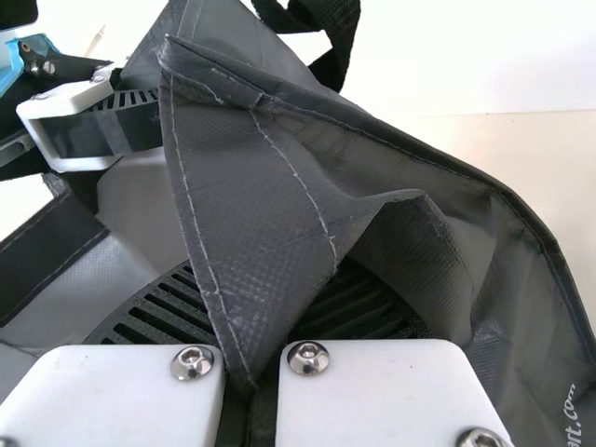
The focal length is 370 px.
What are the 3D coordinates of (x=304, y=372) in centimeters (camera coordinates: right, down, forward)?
(0.1, 2.6, 6.4)

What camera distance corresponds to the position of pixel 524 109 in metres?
0.426

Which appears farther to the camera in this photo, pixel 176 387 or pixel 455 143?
pixel 455 143

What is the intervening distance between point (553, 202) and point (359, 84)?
0.292 meters

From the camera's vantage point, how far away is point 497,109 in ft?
1.463

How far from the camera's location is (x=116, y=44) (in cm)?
65.3

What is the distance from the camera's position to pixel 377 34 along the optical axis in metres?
0.415

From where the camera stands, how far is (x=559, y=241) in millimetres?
357

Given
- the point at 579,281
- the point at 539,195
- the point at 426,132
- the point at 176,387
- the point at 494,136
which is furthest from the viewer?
the point at 426,132

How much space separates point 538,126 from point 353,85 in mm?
246

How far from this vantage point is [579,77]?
353 mm

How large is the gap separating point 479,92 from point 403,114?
12.8 centimetres

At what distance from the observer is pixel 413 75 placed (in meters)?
0.455

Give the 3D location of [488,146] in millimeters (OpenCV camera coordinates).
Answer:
(234, -94, 447)

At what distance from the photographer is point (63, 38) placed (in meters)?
0.651

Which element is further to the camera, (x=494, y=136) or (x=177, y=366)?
(x=494, y=136)

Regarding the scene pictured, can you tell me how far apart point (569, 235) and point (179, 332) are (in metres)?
0.400

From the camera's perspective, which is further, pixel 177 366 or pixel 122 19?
pixel 122 19

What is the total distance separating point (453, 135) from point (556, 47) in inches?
6.51

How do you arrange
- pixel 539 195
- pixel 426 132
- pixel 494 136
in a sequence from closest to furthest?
pixel 539 195 → pixel 494 136 → pixel 426 132

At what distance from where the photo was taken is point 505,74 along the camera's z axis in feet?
1.279

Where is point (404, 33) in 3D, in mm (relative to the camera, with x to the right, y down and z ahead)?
(115, -206, 396)

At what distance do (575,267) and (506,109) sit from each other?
0.675ft
